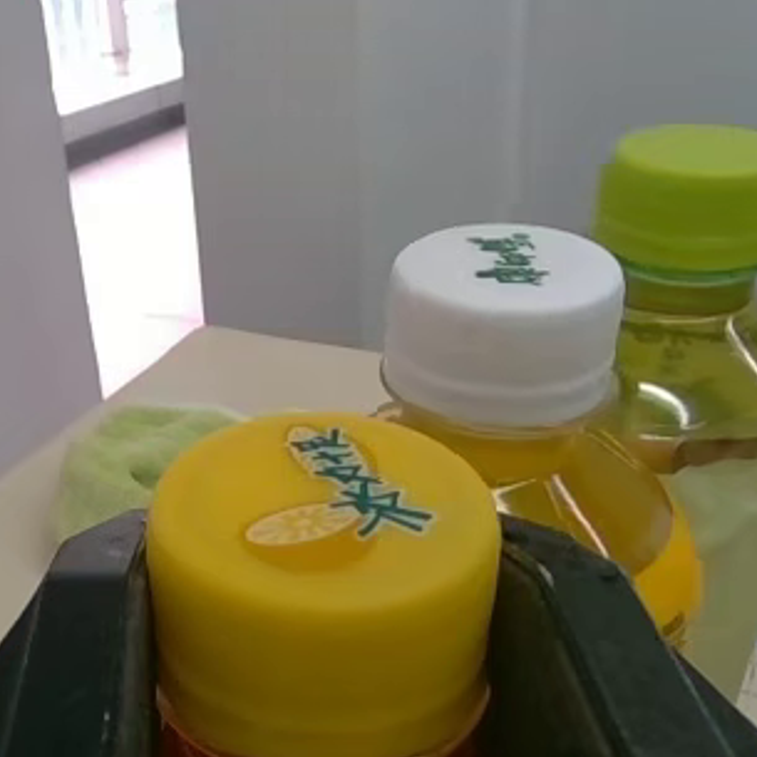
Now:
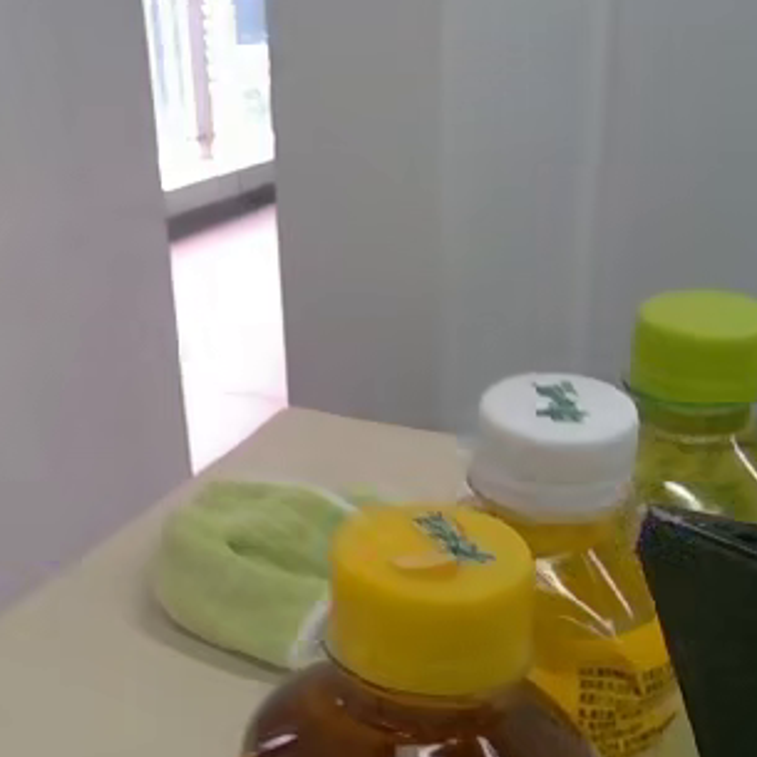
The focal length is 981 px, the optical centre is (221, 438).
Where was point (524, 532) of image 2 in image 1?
[469, 453]
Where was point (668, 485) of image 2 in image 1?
[644, 387]
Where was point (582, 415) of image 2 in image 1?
[541, 277]
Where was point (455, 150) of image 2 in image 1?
[374, 44]
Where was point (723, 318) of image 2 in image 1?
[721, 155]
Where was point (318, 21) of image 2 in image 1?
out of view
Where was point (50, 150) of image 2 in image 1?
out of view
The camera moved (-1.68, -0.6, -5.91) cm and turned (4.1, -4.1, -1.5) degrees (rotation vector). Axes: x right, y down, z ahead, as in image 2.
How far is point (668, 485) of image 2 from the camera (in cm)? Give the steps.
Same point in image 1: (644, 387)
Lens distortion: small
Without the rotation = (644, 387) rotated by (-4.1, 4.1, 1.5) degrees = (730, 469)
Disparity in x = 730 - 668 = 62 px
Pixels from centre = 730 - 221 = 509 px
Depth = (focal length · move right - pixels from centre · move ahead) / disparity = (981 · (-1.68) - 509 · (-5.91)) / 62 = (-1648.08 - (-3008.19)) / 62 = 1360.11 / 62 = 21.9 cm
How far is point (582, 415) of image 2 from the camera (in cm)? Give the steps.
Same point in image 1: (541, 277)
Lens distortion: small
Without the rotation = (541, 277) rotated by (-4.1, 4.1, 1.5) degrees = (621, 355)
Disparity in y = 355 - 415 = -60 px
Pixels from centre = 355 - 438 = -83 px
Depth = (focal length · move down - pixels from centre · move ahead) / disparity = (981 · (-0.6) - (-83) · (-5.91)) / (-60) = (-588.6 - 490.53) / (-60) = -1079.13 / (-60) = 18.0 cm
